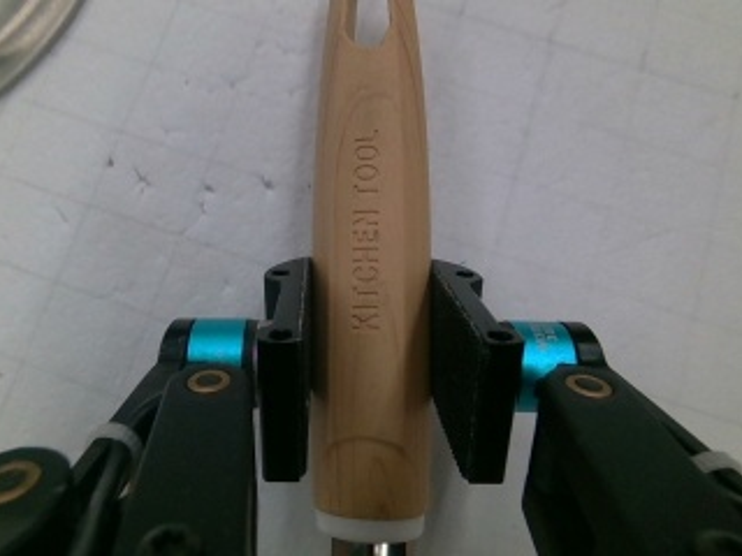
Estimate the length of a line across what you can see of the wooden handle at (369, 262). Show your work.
Actual span ≈ 8.1 cm
Opposite edges: (369, 47), (369, 520)
Span in pixels = 520 - 47 = 473 px
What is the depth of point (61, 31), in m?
0.127
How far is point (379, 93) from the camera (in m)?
0.090
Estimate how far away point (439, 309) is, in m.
0.082
